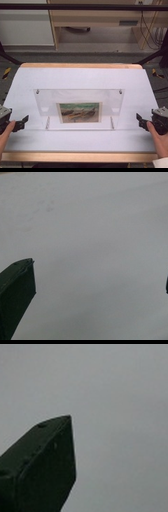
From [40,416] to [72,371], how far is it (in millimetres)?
45

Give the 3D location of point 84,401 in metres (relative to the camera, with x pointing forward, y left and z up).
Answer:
(0.203, -0.001, 0.018)

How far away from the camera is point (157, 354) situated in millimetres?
222

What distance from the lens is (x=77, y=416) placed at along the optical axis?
0.196 metres

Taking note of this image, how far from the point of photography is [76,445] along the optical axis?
0.183m

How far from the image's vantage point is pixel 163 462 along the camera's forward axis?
0.163 metres

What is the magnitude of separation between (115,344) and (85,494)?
0.130m

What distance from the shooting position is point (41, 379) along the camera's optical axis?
0.735 ft

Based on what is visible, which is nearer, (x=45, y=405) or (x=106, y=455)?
(x=106, y=455)

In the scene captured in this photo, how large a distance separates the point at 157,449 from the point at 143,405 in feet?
0.117

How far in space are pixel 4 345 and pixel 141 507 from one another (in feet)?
0.582

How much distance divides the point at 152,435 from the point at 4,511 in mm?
122

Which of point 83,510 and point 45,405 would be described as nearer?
point 83,510

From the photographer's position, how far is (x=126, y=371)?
21.5 centimetres

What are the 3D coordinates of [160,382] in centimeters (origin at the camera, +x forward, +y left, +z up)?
(20.3, -5.4, 3.2)

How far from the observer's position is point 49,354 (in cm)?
24.3

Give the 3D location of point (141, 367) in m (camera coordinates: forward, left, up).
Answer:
(0.215, -0.043, 0.045)

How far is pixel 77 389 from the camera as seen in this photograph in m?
0.212

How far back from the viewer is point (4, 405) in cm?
21.3

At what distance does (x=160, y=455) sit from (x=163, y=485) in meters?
0.019
